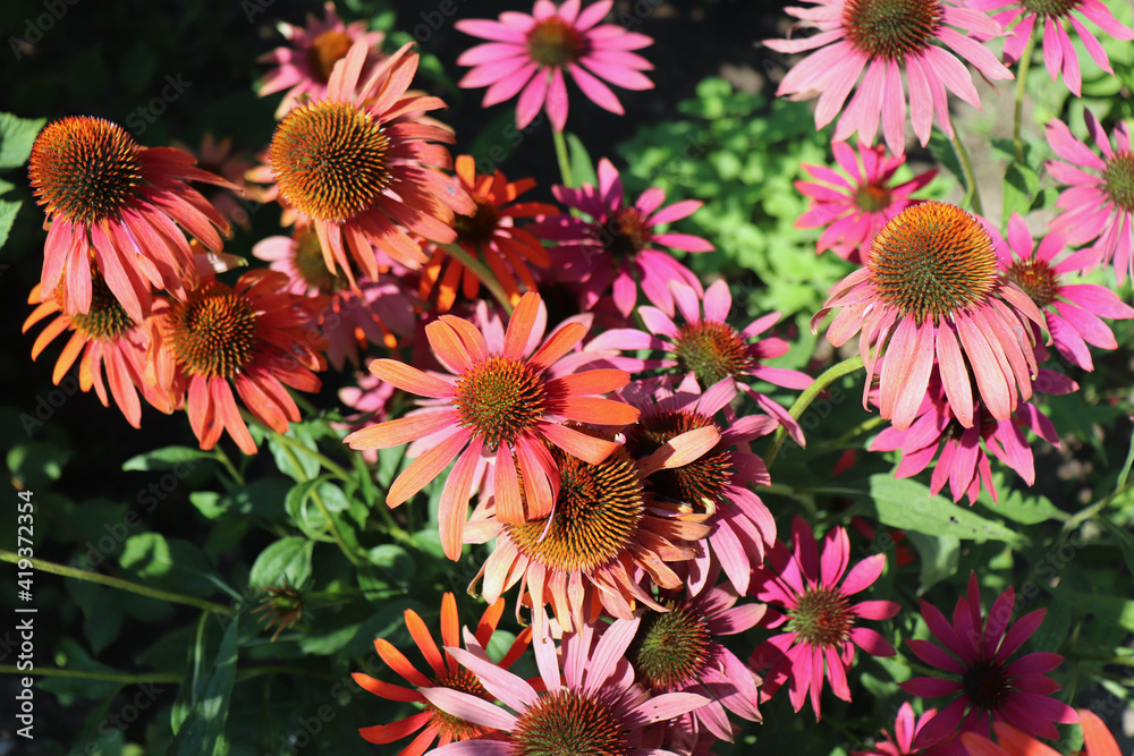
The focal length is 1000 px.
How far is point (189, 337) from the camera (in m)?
0.30
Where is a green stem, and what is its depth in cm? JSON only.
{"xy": [1021, 96], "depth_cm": 35.3}
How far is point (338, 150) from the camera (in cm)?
29.2
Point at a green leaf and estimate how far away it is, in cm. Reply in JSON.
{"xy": [931, 512], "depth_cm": 33.3}
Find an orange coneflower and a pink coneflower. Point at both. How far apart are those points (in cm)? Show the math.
Orange coneflower: at (367, 166), depth ≈ 29.7 cm
Pink coneflower: at (498, 415), depth ≈ 26.3 cm
Gap across the image ≈ 8.4 cm
Depth gap = 29.7 - 26.3 = 3.4 cm
Distance = sqrt(gap across the image^2 + depth gap^2) = sqrt(8.4^2 + 3.4^2) = 9.1 cm
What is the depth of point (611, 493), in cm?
26.0
